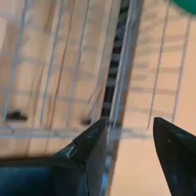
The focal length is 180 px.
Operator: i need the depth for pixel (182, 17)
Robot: About 28 in.
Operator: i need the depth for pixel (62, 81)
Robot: About 17 in.
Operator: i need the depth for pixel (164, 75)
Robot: About 27 in.
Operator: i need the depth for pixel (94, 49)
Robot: About 19 in.
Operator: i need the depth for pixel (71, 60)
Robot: About 18 in.
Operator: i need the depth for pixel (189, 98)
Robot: About 32 in.
